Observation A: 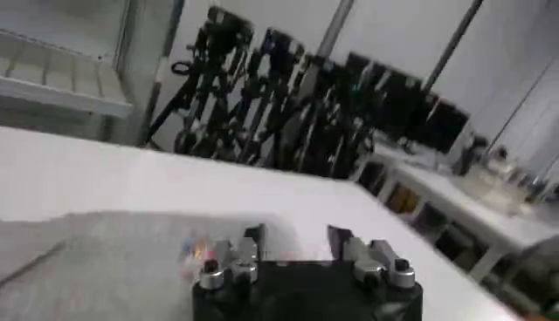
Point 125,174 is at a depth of 386 mm.
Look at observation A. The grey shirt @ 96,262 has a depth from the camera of 252 mm.
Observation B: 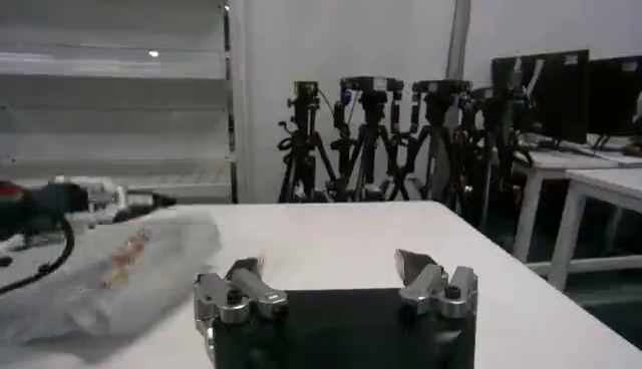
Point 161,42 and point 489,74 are 1598 mm apart.
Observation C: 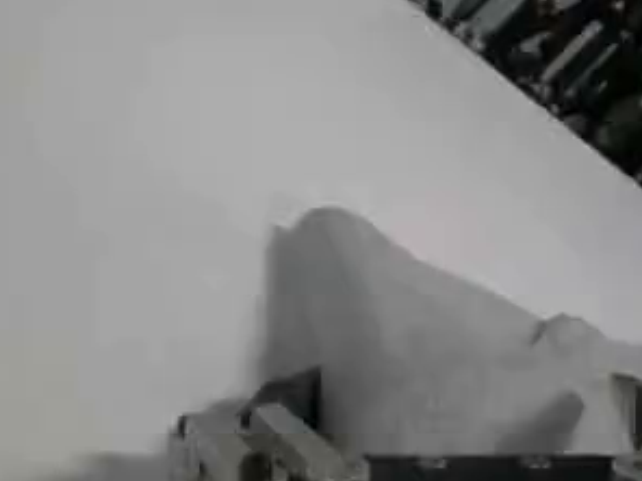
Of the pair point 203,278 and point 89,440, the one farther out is point 203,278.
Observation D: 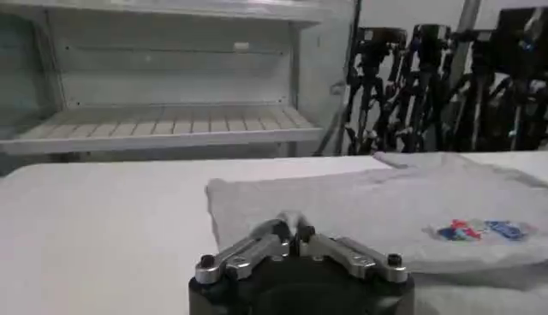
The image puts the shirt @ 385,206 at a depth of 419 mm.
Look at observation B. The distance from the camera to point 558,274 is 1156 mm.
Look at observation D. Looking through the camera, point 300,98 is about 1155 mm away.
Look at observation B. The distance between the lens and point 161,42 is 1288 mm.
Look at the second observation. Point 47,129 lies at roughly 1268 mm from the camera.
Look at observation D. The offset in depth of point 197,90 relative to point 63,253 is 855 mm.
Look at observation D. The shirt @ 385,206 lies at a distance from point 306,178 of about 137 mm.
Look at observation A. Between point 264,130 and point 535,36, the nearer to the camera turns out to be point 264,130.
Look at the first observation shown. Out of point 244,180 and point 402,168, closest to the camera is point 244,180.
